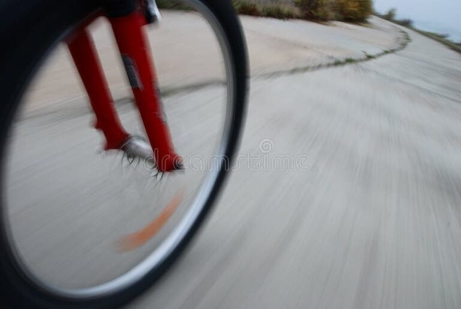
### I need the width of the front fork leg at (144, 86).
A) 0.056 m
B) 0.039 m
B) 0.039 m

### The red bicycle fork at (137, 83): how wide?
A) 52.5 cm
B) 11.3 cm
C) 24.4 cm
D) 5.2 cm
B) 11.3 cm

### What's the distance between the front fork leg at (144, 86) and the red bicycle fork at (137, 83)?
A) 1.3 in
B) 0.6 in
B) 0.6 in

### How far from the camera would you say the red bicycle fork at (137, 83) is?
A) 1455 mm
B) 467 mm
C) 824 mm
C) 824 mm

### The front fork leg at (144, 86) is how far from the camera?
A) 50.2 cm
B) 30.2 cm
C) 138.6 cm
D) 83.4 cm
D) 83.4 cm

